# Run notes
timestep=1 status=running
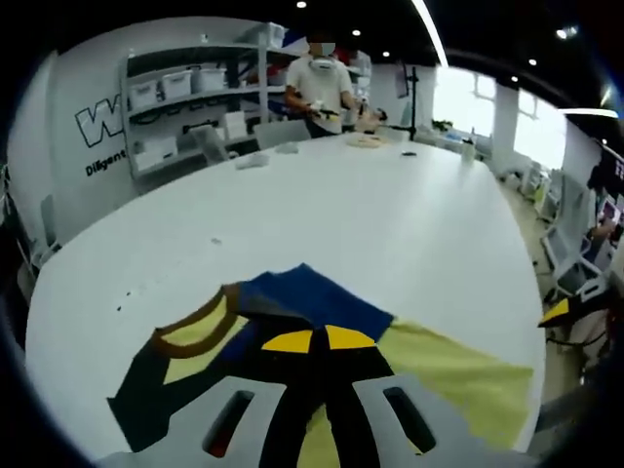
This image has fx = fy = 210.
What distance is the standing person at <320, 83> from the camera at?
121.3 centimetres
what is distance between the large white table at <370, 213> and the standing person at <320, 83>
130.8 centimetres
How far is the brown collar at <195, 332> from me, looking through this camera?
19.4 centimetres
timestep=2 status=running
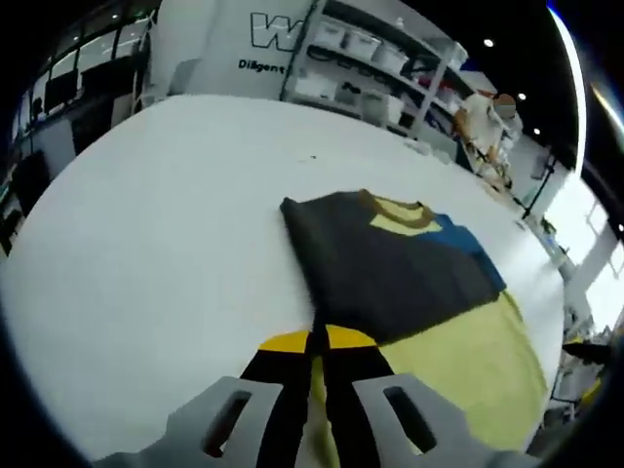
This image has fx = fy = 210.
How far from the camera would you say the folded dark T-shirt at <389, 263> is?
18.9 centimetres
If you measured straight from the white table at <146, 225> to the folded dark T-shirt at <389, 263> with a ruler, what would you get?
23.1 centimetres
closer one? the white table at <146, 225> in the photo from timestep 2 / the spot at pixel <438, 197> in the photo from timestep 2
the white table at <146, 225> in the photo from timestep 2
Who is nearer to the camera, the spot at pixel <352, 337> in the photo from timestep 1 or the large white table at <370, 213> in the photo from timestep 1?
the spot at pixel <352, 337> in the photo from timestep 1
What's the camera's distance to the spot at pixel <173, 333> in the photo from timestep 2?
9.5 centimetres
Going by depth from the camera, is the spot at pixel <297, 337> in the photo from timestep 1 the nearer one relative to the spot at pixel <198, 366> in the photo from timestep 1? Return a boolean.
true
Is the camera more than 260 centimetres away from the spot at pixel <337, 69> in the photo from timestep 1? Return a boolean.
false
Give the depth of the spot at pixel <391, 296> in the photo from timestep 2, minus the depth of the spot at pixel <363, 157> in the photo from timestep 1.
-70.7 centimetres
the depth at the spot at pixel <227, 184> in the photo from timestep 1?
60.7 centimetres
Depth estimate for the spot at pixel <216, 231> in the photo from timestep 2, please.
16.5 centimetres
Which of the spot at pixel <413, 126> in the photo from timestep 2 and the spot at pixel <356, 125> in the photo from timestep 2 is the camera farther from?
the spot at pixel <413, 126> in the photo from timestep 2
